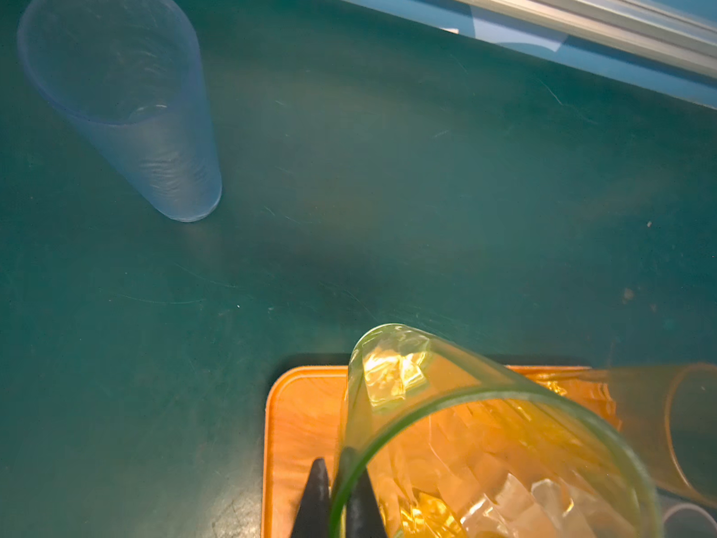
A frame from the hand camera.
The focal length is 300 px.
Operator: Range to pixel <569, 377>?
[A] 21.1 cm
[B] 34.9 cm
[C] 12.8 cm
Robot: [B]
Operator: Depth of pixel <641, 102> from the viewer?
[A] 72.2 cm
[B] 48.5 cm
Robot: [B]
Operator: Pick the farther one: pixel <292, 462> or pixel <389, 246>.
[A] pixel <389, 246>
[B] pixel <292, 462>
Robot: [A]
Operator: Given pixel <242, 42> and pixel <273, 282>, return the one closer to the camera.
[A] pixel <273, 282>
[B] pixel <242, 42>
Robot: [A]
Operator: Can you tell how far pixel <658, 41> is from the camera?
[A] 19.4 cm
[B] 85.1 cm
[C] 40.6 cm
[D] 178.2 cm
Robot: [C]
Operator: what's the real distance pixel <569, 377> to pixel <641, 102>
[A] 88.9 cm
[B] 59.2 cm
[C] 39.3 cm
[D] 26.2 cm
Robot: [C]
